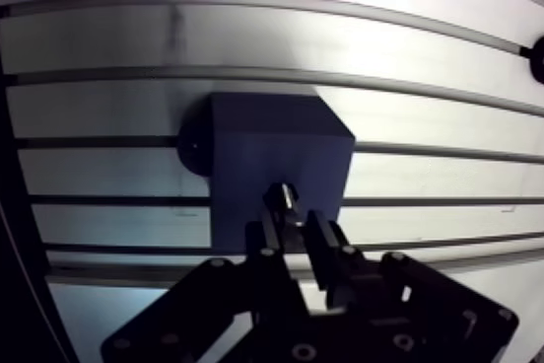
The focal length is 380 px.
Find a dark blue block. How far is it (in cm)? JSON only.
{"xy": [283, 139], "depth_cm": 19.0}
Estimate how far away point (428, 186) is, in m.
0.295
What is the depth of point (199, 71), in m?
0.244
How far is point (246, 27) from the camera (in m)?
0.224
